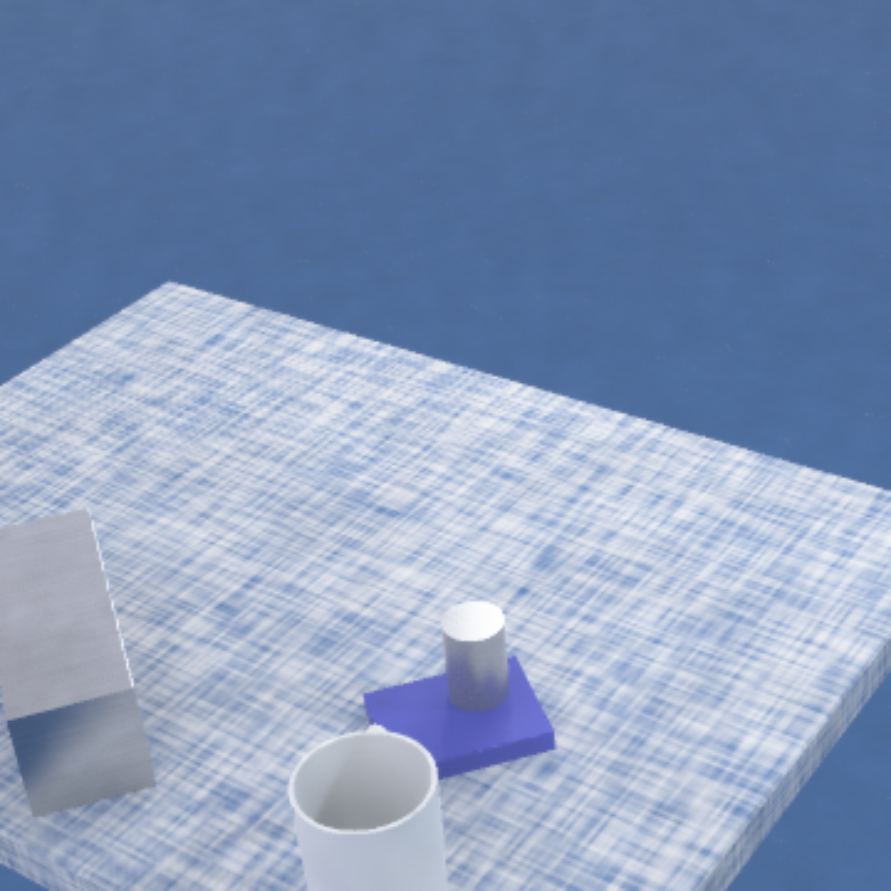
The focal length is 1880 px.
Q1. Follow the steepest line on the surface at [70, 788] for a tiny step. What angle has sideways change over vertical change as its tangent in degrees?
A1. 0

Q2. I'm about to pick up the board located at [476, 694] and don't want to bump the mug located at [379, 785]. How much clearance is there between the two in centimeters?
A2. 3

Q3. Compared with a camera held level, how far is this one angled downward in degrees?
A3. 33

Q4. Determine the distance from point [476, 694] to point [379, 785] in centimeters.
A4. 11

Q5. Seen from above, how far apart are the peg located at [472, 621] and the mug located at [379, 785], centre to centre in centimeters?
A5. 16

